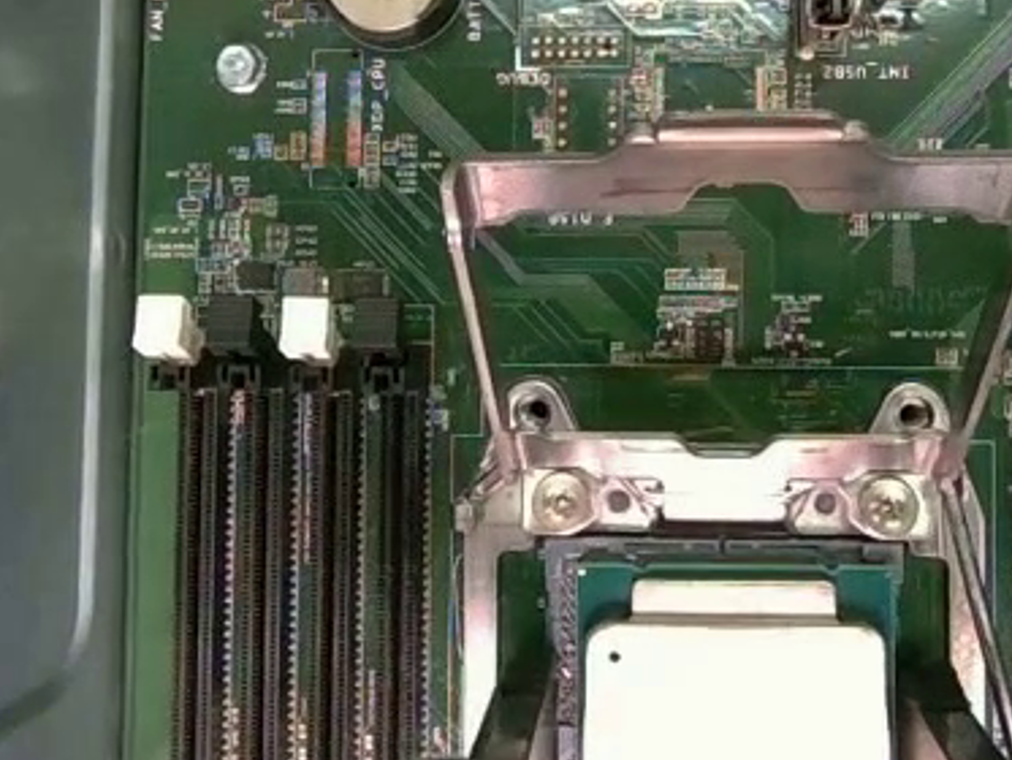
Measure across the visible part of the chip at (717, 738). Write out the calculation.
Physical span ~ 4.2 cm
Opposite edges: (581, 738), (891, 738)
Span in pixels = 891 - 581 = 310 px
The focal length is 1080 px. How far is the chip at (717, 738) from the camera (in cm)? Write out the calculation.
Depth = focal length * physical span / span in pixels = 1080 * 4.2 / 310 = 14.6 cm
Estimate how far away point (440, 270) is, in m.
0.16
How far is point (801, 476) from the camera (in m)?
0.15
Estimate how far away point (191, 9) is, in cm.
16.7
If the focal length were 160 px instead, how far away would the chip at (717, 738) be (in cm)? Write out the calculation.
Depth = focal length * physical span / span in pixels = 160 * 4.2 / 310 = 2.2 cm
